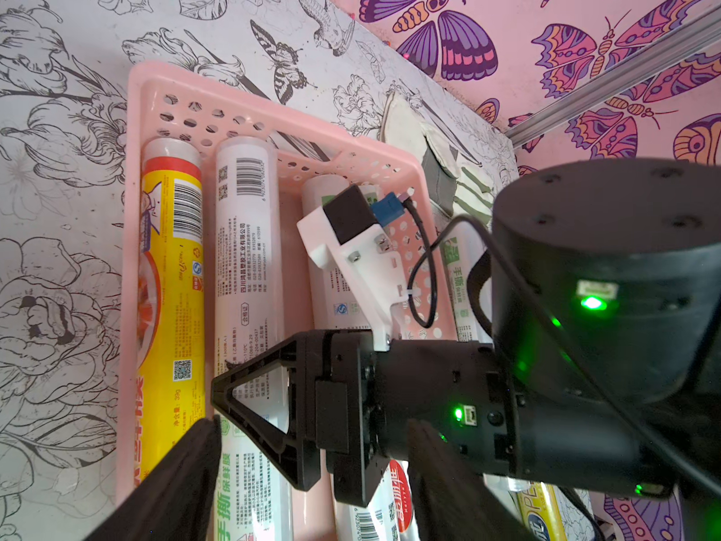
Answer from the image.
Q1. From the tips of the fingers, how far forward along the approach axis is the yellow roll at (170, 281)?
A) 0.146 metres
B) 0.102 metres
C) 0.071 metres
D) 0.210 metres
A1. B)

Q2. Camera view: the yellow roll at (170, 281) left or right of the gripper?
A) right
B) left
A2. B)

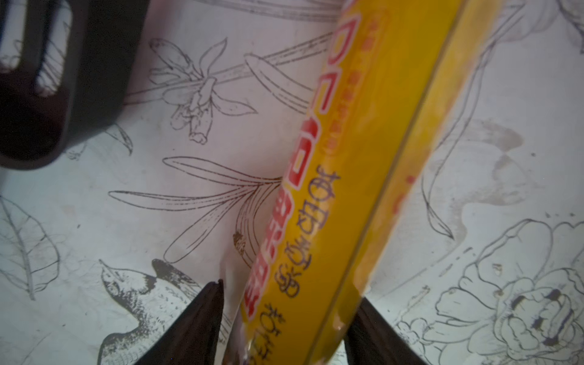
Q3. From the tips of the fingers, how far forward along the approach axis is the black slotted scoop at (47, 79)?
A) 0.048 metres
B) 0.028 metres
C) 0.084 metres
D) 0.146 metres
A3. B)

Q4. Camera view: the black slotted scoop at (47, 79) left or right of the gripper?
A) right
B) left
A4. B)

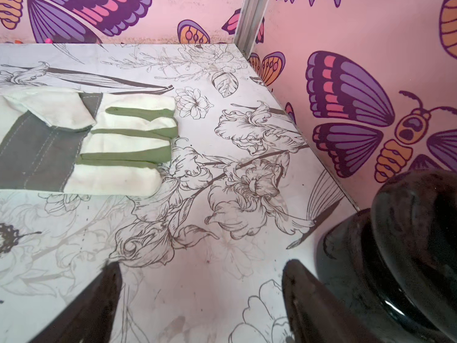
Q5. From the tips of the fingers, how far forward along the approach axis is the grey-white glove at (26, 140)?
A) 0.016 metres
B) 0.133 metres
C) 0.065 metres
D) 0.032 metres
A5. B)

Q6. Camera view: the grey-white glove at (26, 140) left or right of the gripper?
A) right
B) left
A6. B)

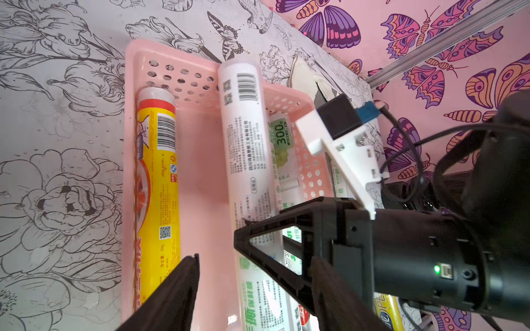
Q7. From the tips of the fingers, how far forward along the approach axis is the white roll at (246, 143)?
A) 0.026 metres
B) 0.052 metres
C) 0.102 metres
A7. C)

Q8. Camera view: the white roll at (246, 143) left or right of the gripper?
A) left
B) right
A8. A)

